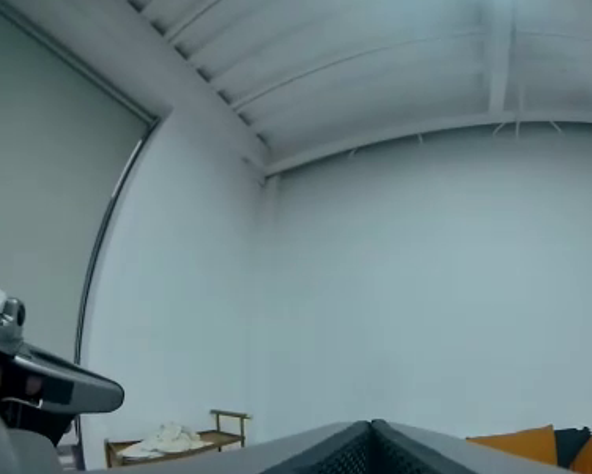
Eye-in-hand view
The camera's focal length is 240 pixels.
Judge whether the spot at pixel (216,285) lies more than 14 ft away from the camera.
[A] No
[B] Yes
[A] No

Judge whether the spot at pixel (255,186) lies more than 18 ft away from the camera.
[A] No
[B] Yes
[A] No

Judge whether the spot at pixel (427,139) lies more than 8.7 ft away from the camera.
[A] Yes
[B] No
[B] No

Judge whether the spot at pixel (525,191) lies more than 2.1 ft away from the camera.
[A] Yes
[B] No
[A] Yes

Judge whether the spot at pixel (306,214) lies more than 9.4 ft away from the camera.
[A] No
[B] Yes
[A] No

